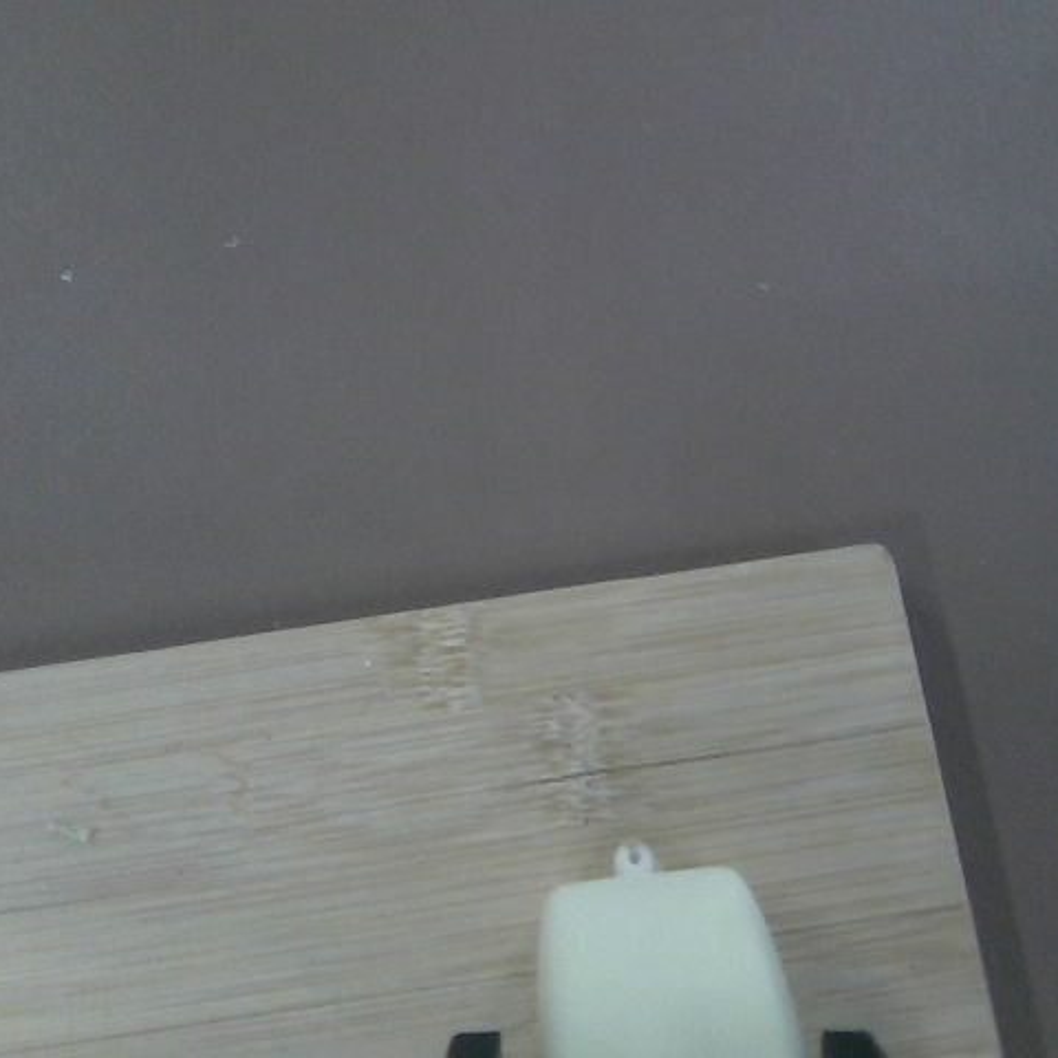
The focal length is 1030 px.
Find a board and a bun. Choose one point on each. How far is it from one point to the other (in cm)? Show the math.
Board: pixel (322, 770), depth ≈ 18.2 cm
Bun: pixel (666, 957), depth ≈ 14.8 cm
Difference in the image plane ≈ 6.1 cm
Depth difference = 18.2 - 14.8 = 3.4 cm
Straight-line distance = √(difference in the image plane² + depth difference²) = √(6.1² + 3.4²) = 7.0 cm
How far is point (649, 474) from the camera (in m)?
0.211
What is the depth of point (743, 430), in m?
0.213
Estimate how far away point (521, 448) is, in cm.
21.3
